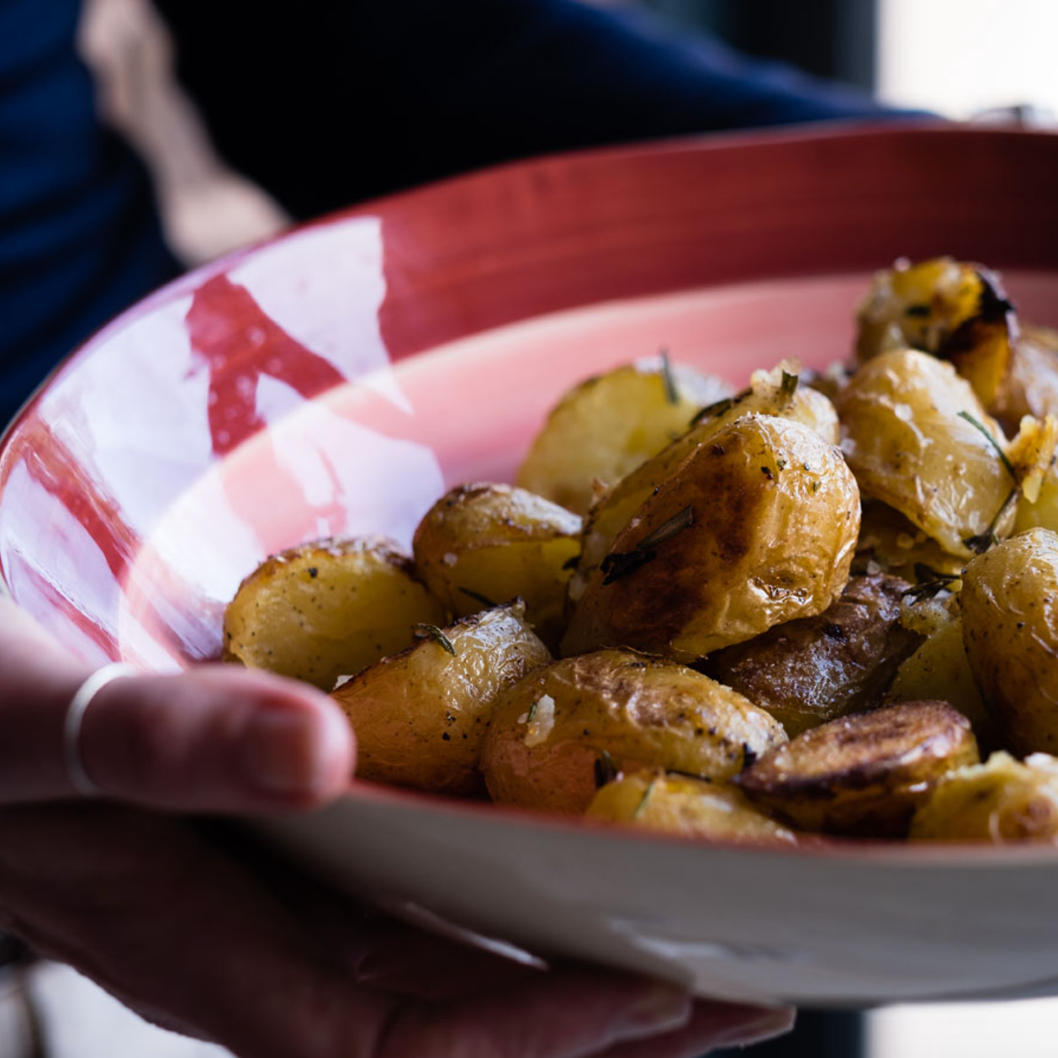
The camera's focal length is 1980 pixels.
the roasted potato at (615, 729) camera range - 31cm
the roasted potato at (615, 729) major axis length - 4cm
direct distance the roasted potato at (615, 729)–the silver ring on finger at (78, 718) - 8cm
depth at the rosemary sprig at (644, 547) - 33cm
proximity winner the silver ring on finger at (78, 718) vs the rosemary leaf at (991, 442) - the silver ring on finger
